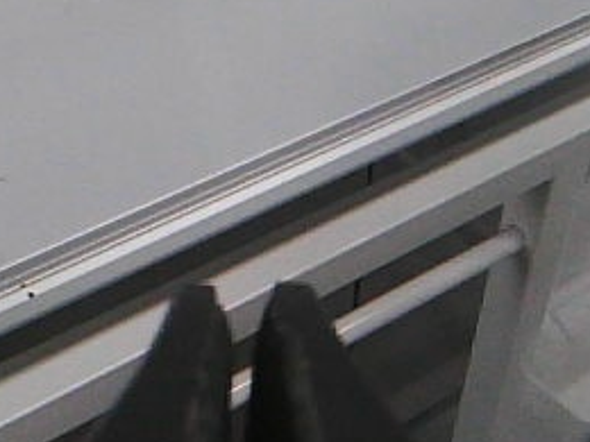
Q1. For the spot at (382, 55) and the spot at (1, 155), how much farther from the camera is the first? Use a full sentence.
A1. Seen from the camera, the spot at (382, 55) lies further off than the spot at (1, 155) by about 0.063 metres.

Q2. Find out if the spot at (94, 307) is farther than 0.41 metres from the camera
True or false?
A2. False.

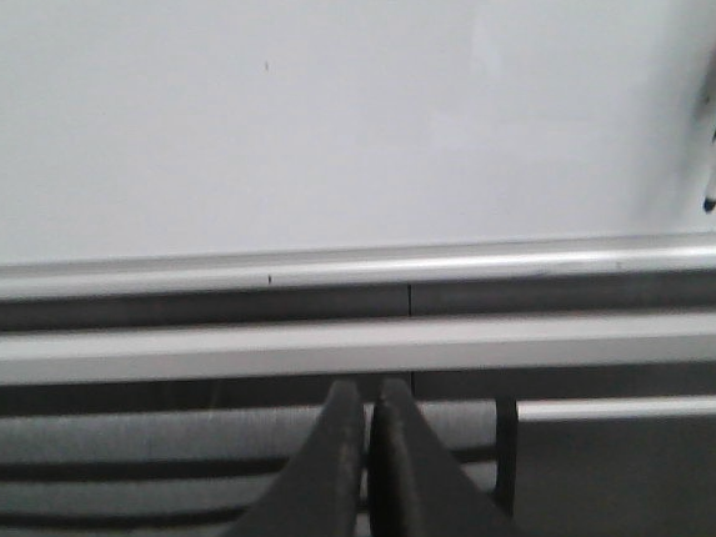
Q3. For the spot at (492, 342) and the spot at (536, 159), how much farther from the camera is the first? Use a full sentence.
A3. Seen from the camera, the spot at (492, 342) lies further off than the spot at (536, 159) by about 0.053 metres.

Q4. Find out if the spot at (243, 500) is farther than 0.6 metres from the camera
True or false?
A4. False.

